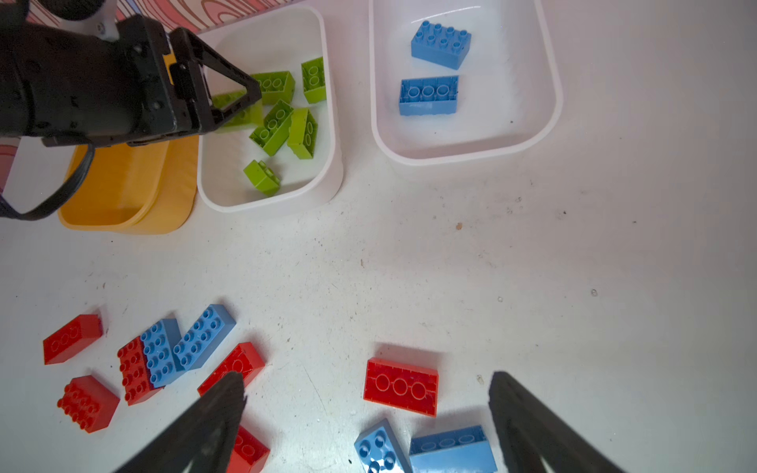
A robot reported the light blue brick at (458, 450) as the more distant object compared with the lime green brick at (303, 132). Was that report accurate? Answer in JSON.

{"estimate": "no"}

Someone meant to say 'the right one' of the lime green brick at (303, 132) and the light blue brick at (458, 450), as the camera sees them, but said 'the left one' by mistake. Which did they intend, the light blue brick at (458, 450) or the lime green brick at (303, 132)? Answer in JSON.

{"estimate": "the light blue brick"}

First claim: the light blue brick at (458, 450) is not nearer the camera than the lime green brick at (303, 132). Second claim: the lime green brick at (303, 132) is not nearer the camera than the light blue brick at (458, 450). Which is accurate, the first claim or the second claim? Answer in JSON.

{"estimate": "the second claim"}

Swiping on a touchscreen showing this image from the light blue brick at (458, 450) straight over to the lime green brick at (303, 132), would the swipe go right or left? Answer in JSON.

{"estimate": "left"}

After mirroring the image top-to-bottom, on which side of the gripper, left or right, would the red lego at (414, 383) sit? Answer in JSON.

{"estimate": "right"}

